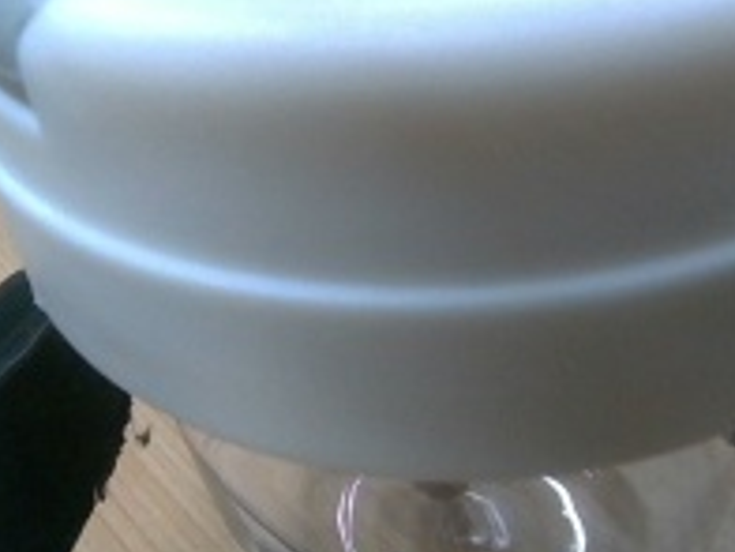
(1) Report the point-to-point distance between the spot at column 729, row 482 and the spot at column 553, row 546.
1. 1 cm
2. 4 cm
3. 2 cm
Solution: 2
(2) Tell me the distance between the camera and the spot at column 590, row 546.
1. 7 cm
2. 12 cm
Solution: 2
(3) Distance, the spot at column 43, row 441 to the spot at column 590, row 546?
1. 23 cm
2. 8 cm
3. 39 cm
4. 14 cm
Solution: 2
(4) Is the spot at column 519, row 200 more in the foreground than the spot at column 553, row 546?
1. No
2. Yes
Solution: 2
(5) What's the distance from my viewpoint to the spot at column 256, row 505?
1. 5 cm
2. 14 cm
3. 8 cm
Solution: 2
